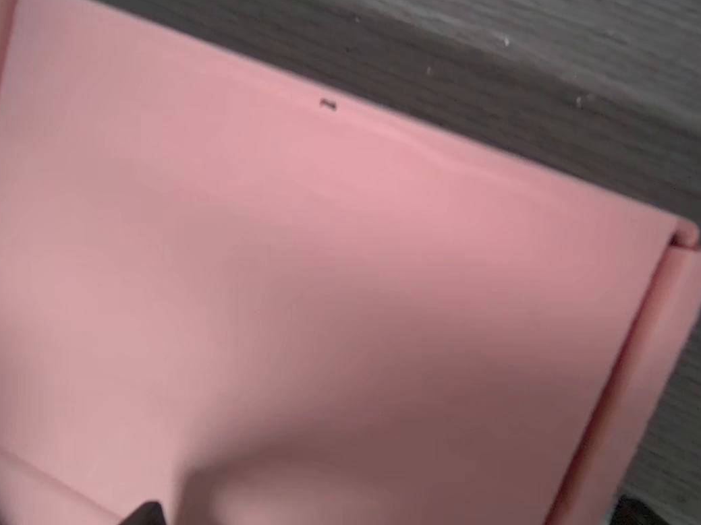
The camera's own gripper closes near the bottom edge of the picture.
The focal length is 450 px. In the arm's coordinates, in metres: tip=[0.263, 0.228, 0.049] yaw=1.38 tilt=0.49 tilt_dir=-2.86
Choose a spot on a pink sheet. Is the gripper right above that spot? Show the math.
Pink sheet: pixel (280, 313)
Going straight down, the gripper lands at: (387, 523)
Gap right in the image ≈ -0.021 m
Gap up in the image ≈ 0.042 m
Image right, in the arm's axes = (cos(yaw), sin(yaw)) = (cos(1.38), sin(1.38)) = (0.190, 0.982)
Image up, in the arm's axes = (-sin(yaw), cos(yaw)) = (-0.982, 0.190)
Move = gap right × image right + gap up × image up = -0.021 × (0.190, 0.982) + 0.042 × (-0.982, 0.190) = (-0.045, -0.013) m
Target = tip + move = (0.263, 0.228) + (-0.045, -0.013) = (0.218, 0.215) m
Distance to move = √((-0.045)² + (-0.013)²) = 0.047 m
Lined up (within 0.02 m)? 0.047 ≥ 0.02, so no
